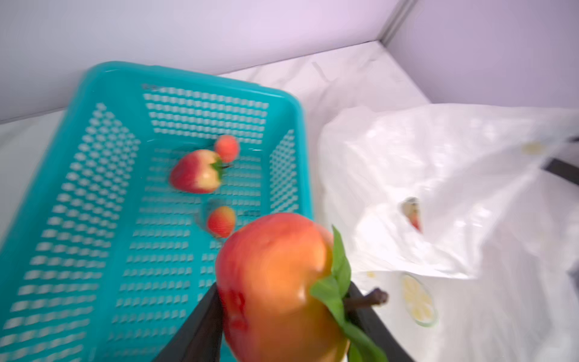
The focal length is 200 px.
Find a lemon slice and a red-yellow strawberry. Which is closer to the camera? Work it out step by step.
Lemon slice: pixel (419, 302), depth ≈ 33.0 cm
Red-yellow strawberry: pixel (222, 217), depth ≈ 27.8 cm
Depths: 27.8 < 33.0
Closer to the camera: red-yellow strawberry
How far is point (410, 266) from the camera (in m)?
0.198
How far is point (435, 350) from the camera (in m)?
0.308
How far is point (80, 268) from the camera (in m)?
0.211
